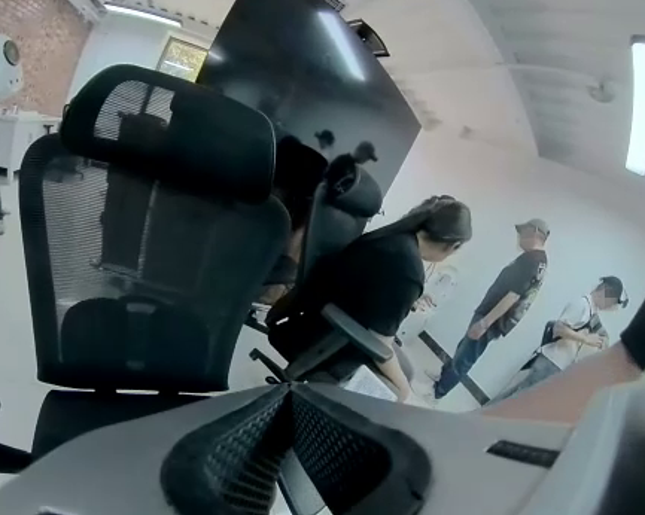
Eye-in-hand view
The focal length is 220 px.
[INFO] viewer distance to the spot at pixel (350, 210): 34.8 in
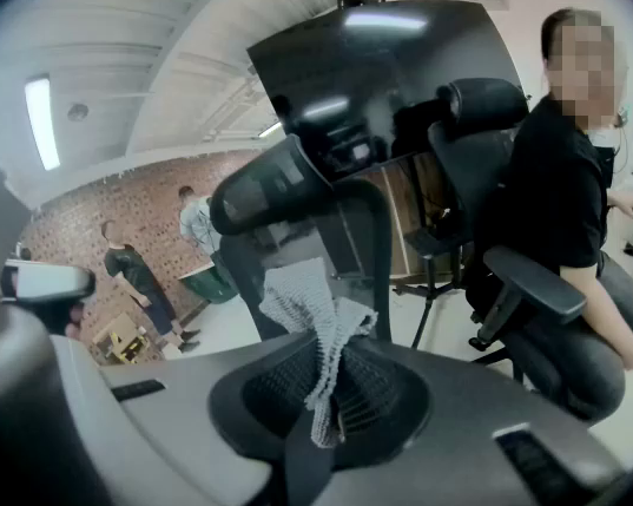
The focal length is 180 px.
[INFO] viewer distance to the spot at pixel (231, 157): 123.9 in
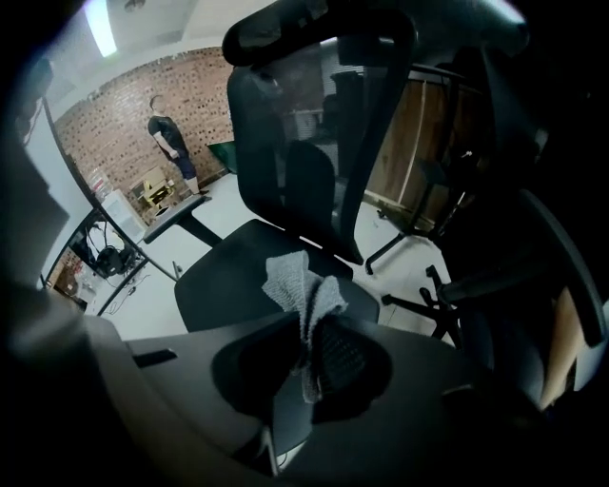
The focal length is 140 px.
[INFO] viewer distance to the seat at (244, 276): 16.7 in
